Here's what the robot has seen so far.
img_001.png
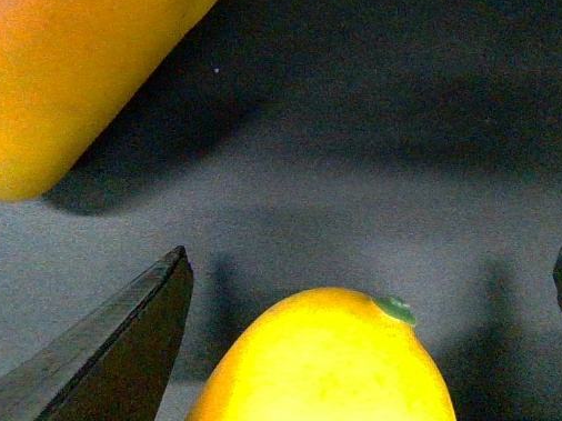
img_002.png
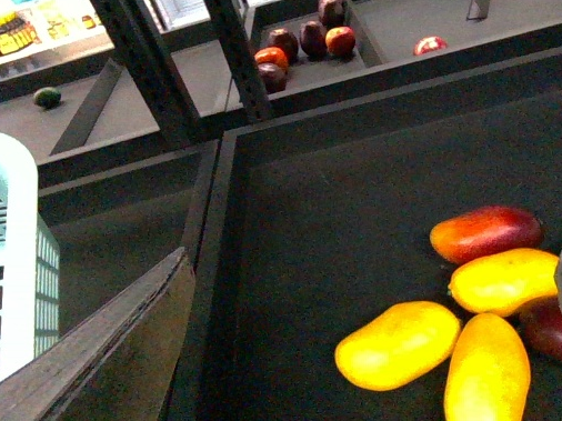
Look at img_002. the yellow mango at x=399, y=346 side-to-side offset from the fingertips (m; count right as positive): 0.059
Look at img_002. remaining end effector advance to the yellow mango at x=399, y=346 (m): 0.196
